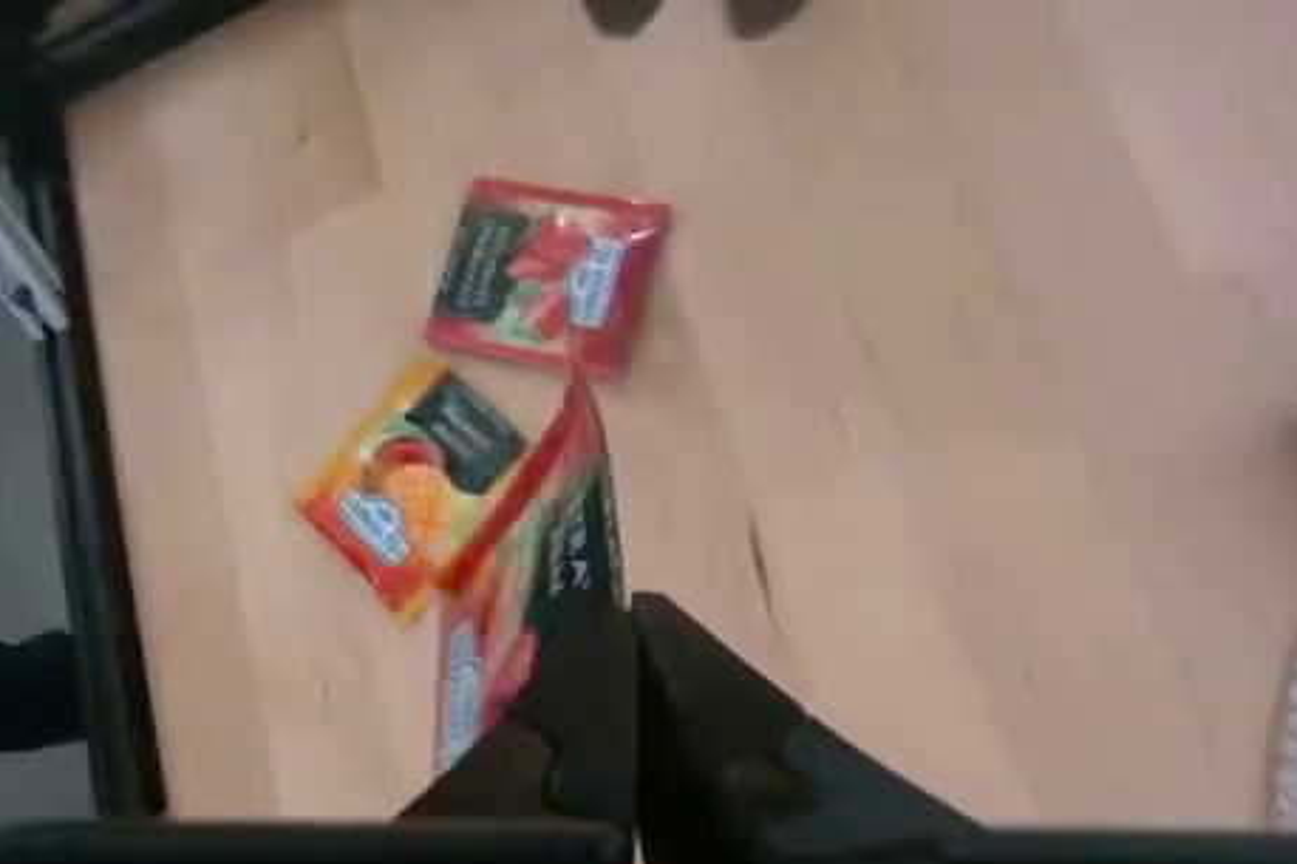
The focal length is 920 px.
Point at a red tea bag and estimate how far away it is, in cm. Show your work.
Pixel: (556, 250)
Opposite edges: (529, 364), (563, 192)
Size in the image = √((563 − 529)² + (364 − 192)²) = 175 px
Real size ≈ 6.5 cm
Depth = focal length × real size / size in the image = 920 × 6.5 / 175 = 34.2 cm
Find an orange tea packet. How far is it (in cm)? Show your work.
Pixel: (392, 499)
Opposite edges: (351, 560), (485, 402)
Size in the image = √((485 − 351)² + (560 − 402)²) = 207 px
Real size ≈ 7.4 cm
Depth = focal length × real size / size in the image = 920 × 7.4 / 207 = 32.9 cm
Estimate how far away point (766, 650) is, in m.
0.285
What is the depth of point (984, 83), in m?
0.295
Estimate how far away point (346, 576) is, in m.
0.333
